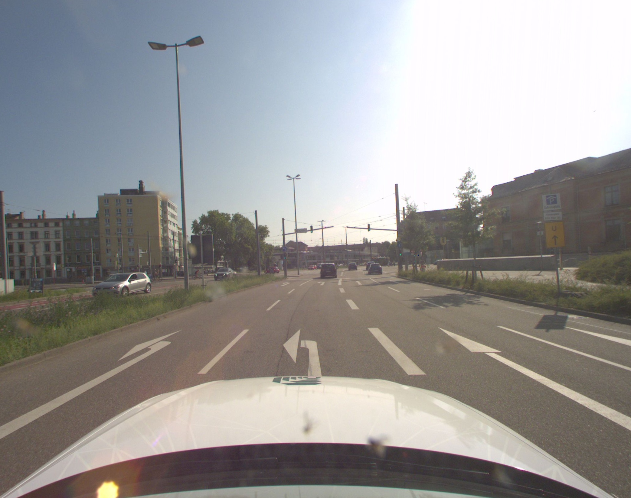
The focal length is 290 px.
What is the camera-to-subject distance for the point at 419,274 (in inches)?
974

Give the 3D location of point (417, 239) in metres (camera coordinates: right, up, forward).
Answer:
(9.23, 0.79, 27.82)

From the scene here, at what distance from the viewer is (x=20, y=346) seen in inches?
191

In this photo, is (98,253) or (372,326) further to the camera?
(98,253)

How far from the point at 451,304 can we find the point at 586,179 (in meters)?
43.2

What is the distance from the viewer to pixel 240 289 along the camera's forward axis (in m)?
17.1

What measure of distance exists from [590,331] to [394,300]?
21.1 feet

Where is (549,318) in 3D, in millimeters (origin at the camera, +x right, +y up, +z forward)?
(6184, -1830, 8226)

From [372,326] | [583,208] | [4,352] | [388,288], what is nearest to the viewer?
[4,352]

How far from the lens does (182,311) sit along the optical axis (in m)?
9.89

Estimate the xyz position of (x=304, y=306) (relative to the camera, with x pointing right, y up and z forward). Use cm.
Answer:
(-45, -214, 1092)

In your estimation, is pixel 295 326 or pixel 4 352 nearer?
pixel 4 352

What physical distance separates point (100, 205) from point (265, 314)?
292ft

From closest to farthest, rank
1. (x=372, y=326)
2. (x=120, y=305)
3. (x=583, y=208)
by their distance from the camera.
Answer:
(x=372, y=326), (x=120, y=305), (x=583, y=208)

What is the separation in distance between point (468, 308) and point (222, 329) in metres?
8.05

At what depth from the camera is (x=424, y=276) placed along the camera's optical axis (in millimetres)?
22996

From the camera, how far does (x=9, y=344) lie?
4827 mm

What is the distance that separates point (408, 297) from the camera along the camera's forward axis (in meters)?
13.4

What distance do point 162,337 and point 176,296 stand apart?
448cm

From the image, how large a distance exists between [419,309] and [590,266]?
1322 cm

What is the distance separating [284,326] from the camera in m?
7.33

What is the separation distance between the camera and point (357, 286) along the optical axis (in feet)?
67.7

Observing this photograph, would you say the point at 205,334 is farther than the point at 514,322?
No
